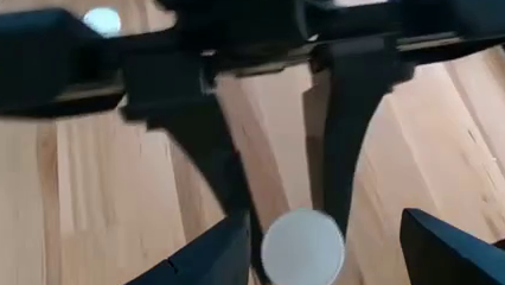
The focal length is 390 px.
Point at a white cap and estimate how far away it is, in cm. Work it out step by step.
Location: (302, 245)
Edges: (261, 252), (344, 252)
Apparent size = 344 − 261 = 83 px
Physical size ≈ 2.5 cm
Depth = focal length × physical size ÷ apparent size = 390 × 2.5 ÷ 83 = 11.7 cm
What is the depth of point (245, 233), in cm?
9.1
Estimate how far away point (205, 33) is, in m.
0.111
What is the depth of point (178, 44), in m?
0.111
